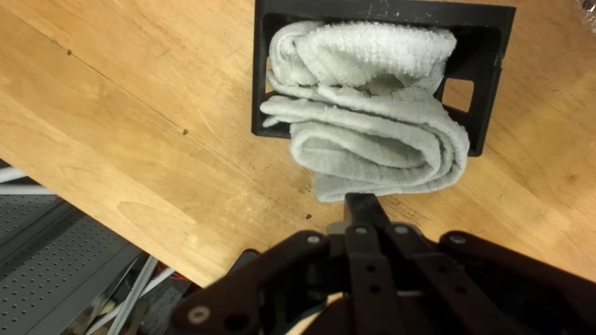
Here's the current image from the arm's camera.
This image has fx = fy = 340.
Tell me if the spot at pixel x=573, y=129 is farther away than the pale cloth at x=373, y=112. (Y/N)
Y
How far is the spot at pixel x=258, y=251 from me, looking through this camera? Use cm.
It's roughly 37.8 centimetres from the lens.
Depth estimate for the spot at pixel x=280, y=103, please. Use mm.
Its depth is about 195 millimetres.
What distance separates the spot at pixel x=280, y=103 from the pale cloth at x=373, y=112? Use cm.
It's about 5.3 centimetres.
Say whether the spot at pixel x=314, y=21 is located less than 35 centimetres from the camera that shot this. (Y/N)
Y
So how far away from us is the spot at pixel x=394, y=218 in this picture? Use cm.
That's 35.1 centimetres.
